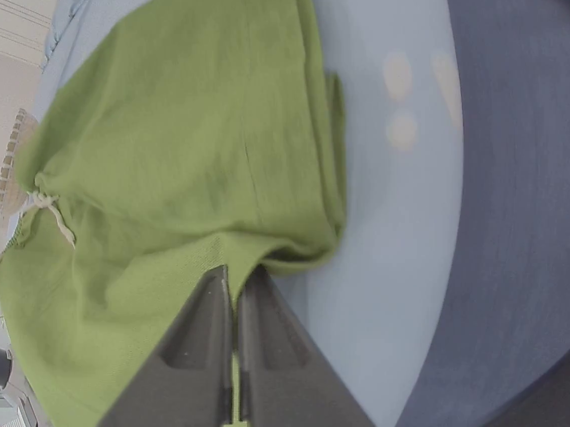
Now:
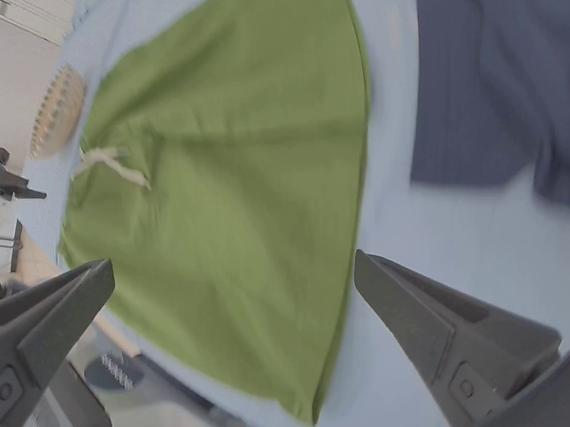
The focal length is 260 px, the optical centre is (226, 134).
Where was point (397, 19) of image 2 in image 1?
[408, 63]
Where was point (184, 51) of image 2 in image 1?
[79, 121]
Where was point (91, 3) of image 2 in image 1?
[58, 31]
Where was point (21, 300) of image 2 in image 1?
on the gripper
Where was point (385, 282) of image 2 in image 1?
on the gripper
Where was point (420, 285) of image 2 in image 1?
on the gripper
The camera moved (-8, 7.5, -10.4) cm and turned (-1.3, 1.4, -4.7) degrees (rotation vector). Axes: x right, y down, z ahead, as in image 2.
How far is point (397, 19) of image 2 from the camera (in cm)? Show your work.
Match in image 1: (408, 63)
Lens distortion: too large to triangulate
Depth ≈ 18.1 cm
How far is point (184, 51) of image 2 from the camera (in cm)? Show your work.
Match in image 1: (79, 121)
Lens distortion: too large to triangulate
Depth ≈ 31.0 cm
